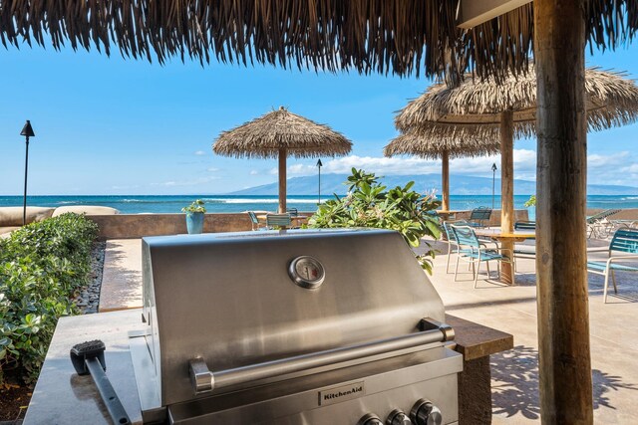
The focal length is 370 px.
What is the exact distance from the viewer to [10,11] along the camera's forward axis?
4.94 ft

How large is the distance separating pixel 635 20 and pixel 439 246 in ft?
23.2

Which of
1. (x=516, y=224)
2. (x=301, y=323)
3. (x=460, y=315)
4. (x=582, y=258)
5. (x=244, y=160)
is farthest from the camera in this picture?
(x=244, y=160)

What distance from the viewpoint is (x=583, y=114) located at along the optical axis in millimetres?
1336

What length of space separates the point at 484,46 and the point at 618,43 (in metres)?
0.66

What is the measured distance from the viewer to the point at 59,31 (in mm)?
1635

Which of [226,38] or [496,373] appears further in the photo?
[496,373]

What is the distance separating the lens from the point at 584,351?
51.5 inches

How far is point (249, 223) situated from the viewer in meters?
10.9

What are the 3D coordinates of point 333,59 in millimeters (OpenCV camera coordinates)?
(85, -900, 2146)

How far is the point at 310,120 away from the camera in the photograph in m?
9.76

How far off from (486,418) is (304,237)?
999mm

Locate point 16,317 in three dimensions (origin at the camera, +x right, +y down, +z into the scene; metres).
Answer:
(-1.43, 0.49, 1.73)

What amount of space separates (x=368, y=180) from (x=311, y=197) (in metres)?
53.3

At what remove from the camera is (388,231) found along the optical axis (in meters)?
1.03

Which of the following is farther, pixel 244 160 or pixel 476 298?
pixel 244 160

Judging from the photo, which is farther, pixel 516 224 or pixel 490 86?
pixel 516 224

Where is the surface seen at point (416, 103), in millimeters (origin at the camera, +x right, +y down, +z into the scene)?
(1572, -1774, 5922)

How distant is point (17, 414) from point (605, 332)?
13.7 feet

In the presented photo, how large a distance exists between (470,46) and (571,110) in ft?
3.74

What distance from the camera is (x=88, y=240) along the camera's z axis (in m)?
7.05

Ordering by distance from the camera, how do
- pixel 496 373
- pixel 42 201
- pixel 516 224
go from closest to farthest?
pixel 496 373, pixel 516 224, pixel 42 201

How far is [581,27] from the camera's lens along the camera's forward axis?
1.34 meters
